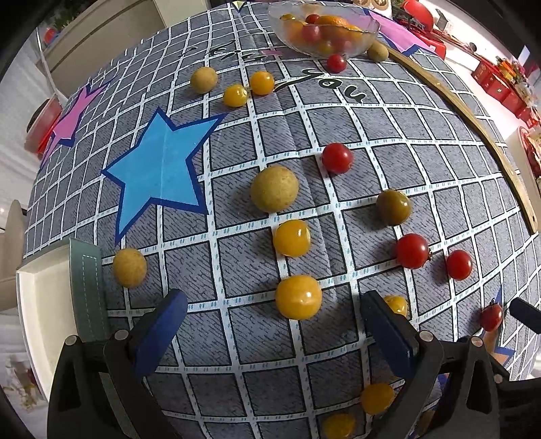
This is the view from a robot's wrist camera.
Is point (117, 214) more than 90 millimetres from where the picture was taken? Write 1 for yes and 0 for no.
1
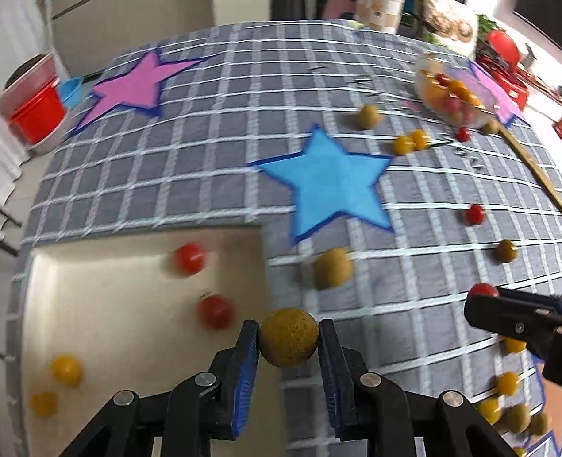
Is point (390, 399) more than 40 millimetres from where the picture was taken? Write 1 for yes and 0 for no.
1
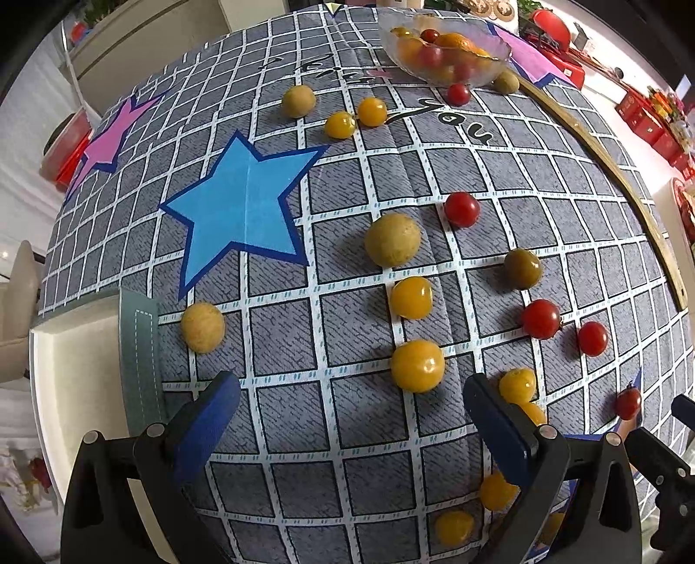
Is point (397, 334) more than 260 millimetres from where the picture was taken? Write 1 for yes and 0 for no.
0
